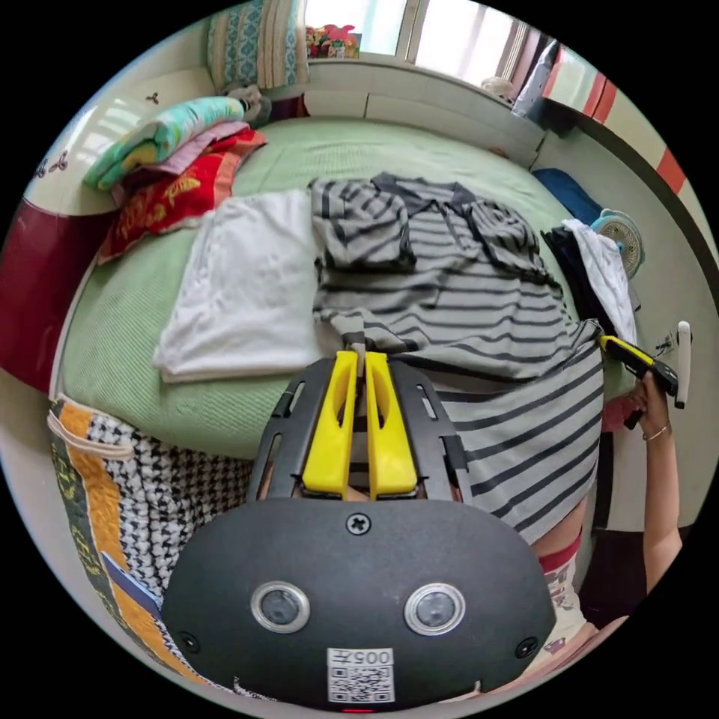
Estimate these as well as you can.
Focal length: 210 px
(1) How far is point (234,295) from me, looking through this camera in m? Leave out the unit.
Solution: 0.272
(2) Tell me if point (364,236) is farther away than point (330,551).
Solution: Yes
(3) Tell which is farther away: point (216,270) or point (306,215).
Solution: point (306,215)
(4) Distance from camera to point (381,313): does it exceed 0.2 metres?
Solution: Yes
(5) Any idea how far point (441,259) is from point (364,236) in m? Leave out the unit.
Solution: 0.141
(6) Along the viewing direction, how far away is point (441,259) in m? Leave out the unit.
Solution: 0.328
